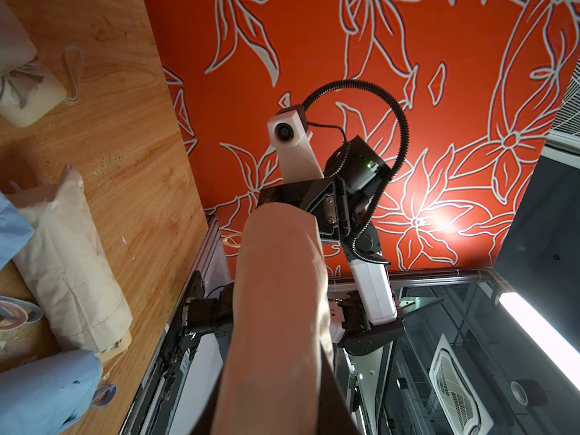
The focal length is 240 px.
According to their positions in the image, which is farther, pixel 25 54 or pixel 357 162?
pixel 357 162

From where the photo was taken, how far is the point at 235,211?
76.2cm

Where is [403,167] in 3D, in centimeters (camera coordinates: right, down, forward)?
(31.8, -13.2, 70.4)

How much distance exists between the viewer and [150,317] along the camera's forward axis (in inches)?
15.66

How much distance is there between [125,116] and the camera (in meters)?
0.365

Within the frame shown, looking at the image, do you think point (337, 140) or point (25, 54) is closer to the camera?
point (25, 54)

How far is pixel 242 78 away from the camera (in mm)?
582

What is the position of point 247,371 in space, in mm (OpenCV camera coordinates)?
(-12, 40, 69)

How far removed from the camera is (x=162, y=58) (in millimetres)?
554

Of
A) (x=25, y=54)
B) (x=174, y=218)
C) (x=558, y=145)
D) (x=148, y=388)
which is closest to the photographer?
(x=25, y=54)

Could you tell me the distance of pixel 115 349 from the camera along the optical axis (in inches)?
10.35

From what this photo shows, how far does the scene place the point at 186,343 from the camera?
20.12 inches

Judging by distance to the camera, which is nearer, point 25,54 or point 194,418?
point 25,54

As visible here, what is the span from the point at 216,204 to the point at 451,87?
68.2 centimetres

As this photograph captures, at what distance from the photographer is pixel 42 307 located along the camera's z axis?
0.707 ft

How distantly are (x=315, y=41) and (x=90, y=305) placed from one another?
0.611m

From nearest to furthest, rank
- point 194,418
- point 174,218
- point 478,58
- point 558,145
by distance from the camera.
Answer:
point 174,218 → point 194,418 → point 478,58 → point 558,145

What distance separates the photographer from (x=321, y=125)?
2.059 feet

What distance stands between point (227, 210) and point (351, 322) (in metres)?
0.468

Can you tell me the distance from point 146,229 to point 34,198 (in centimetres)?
21.5

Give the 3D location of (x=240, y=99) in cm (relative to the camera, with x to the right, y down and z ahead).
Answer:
(-12.6, -28.0, 60.6)

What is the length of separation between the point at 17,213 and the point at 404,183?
776 mm
